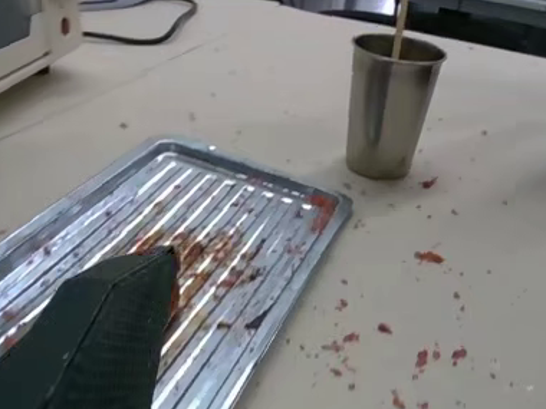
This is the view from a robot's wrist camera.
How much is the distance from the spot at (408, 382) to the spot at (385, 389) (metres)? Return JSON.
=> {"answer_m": 0.012}
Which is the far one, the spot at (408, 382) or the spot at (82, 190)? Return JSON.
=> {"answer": "spot at (82, 190)"}
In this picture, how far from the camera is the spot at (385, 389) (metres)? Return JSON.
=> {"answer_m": 0.239}
